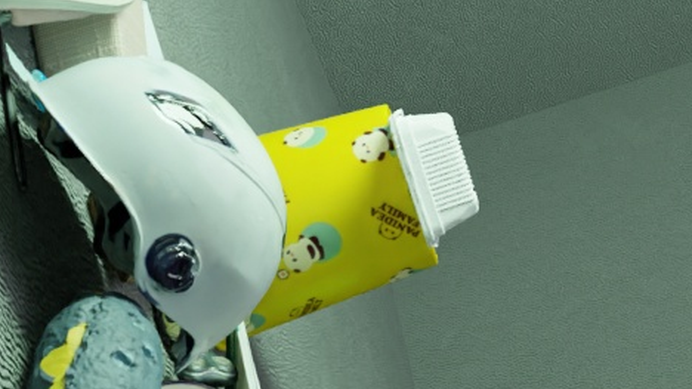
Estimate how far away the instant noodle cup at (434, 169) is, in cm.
139.0
